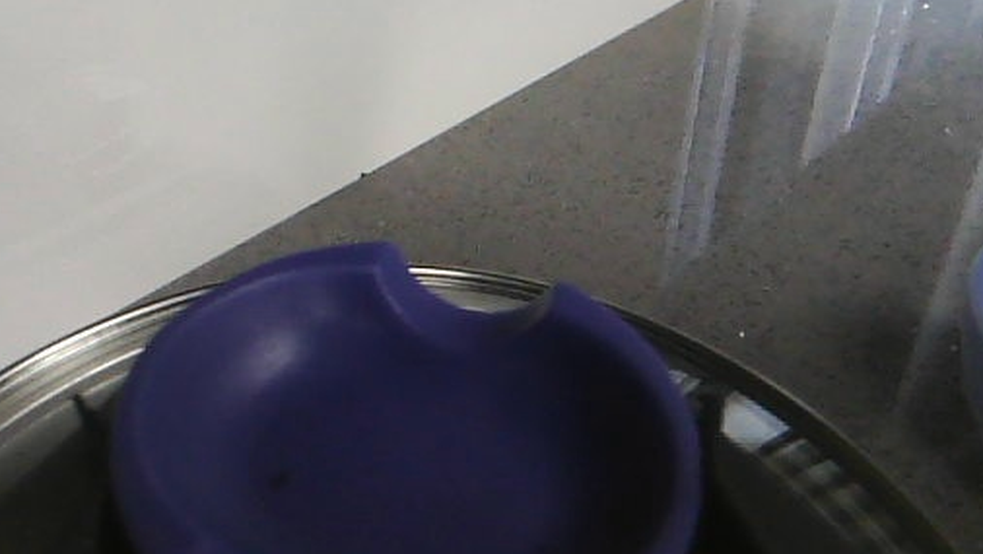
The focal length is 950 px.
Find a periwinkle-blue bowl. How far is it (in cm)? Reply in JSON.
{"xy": [379, 481], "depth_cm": 11.6}
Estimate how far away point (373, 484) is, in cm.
11.5
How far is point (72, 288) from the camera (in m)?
0.416
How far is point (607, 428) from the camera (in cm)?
11.7
